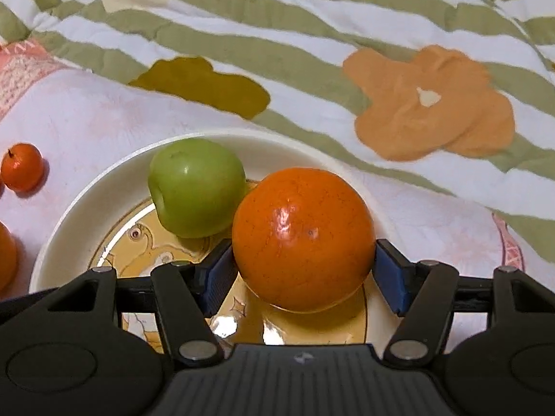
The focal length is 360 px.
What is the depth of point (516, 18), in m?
0.672
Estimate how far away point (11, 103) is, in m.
0.288
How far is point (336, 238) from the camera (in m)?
0.119
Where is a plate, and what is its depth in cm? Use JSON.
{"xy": [71, 221], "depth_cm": 17.7}
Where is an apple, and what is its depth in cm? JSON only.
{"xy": [196, 193], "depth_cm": 16.7}
